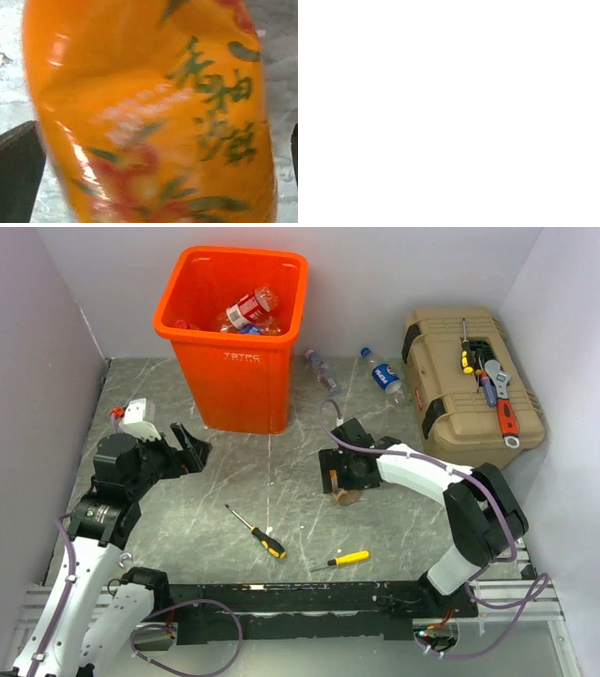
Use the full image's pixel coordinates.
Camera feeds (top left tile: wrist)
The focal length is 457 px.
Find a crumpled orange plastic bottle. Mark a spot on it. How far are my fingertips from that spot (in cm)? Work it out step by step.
Where the fingertips would meet: pixel (168, 131), depth ≈ 14.9 cm
Crumpled orange plastic bottle: pixel (143, 45), depth ≈ 10.6 cm
Ahead = object depth − fingertip depth = 10.6 − 14.9 = -4.3 cm
Right of the fingertips ≈ -0.4 cm
Down from the fingertips ≈ -2.5 cm
Total distance = √(ahead² + right² + down²) = √((-4.3)² + (-0.4)² + (-2.5)²) = 5.0 cm
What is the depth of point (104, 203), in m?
0.112
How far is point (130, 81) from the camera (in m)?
0.106
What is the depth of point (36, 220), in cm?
20.5
